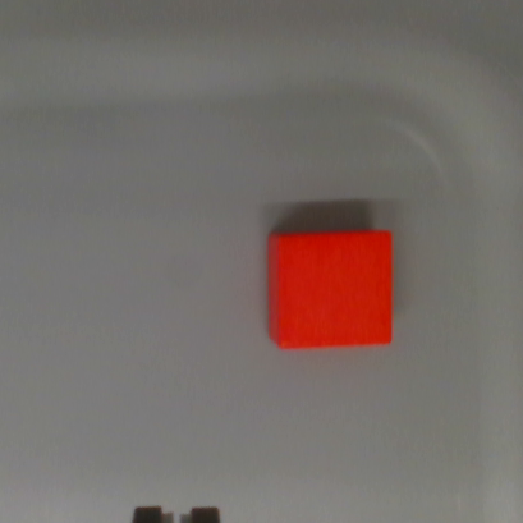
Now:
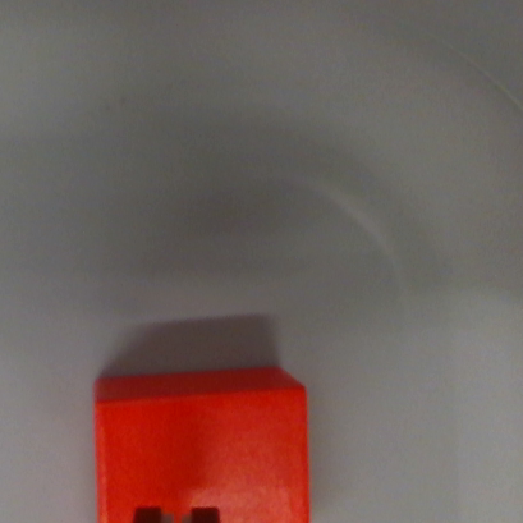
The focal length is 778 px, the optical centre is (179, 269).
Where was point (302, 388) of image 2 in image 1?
[389, 233]
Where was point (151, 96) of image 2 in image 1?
[304, 73]
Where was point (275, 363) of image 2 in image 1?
[370, 229]
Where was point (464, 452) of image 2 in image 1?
[481, 283]
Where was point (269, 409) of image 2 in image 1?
[370, 245]
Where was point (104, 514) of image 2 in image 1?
[279, 300]
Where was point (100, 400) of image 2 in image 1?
[278, 239]
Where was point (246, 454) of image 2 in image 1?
[357, 270]
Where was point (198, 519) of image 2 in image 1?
on the gripper
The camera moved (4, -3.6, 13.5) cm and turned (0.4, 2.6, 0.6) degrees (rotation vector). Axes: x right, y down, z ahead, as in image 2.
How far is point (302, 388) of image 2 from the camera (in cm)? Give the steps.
Match in image 1: (389, 233)
Lens distortion: small
With the camera's turn undone = (389, 233) rotated by (-0.4, -2.6, -0.6) degrees = (351, 237)
Shift in y = 237 - 388 = -151 px
Pixels from centre = 237 - 269 = -32 px
Depth = (focal length * move down - pixels from centre * move ahead) / shift = (778 * (-3.6) - (-32) * 13.5) / (-151) = (-2800.8 - (-432)) / (-151) = -2368.8 / (-151) = 15.7 cm
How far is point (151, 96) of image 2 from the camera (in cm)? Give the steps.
Match in image 1: (304, 73)
Lens distortion: small
With the camera's turn undone = (304, 73) rotated by (-0.4, -2.6, -0.6) degrees = (266, 79)
Shift in x = 266 - 151 = 115 px
Pixels from centre = 266 - 179 = 87 px
Depth = (focal length * move right - pixels from centre * move ahead) / shift = (778 * 4 - 87 * 13.5) / 115 = (3112 - 1174.5) / 115 = 1937.5 / 115 = 16.8 cm
